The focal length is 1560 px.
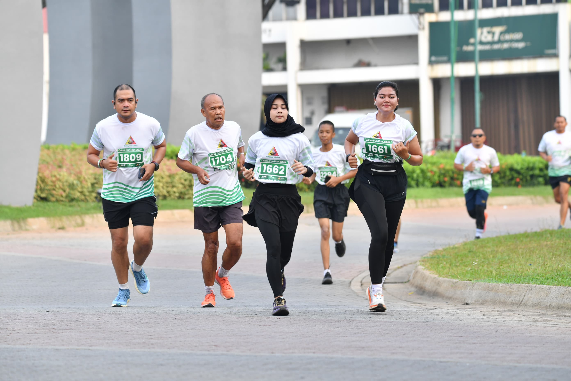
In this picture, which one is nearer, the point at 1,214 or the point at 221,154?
the point at 221,154

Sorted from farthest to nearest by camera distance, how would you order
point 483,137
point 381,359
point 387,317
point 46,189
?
point 46,189 → point 483,137 → point 387,317 → point 381,359

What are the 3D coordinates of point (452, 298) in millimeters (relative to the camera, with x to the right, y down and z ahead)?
(1751, 1127, 16328)

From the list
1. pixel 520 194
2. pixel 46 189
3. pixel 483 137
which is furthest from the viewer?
pixel 520 194

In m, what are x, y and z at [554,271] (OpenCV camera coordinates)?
(2.84, 0.85, 16.48)

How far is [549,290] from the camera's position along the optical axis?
48.3 ft

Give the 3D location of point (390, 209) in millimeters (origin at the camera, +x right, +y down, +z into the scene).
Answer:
(966, 171, 14414)

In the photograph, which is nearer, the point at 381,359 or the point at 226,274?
the point at 381,359

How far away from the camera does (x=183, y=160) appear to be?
1458 centimetres

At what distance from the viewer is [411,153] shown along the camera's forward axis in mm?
14398

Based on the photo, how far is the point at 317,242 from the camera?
27781 millimetres

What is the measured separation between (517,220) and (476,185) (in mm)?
9075

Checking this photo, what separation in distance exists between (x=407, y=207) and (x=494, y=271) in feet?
80.1

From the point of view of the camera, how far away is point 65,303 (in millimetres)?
15937

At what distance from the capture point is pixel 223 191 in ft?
47.9

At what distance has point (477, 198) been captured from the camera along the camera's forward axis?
25437 millimetres

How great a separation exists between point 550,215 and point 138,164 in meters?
22.8

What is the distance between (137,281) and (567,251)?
629cm

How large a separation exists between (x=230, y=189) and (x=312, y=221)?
20.6m

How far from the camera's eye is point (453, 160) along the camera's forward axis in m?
53.1

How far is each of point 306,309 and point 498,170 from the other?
35.0 ft

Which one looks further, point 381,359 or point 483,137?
point 483,137

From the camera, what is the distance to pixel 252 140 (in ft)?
46.5
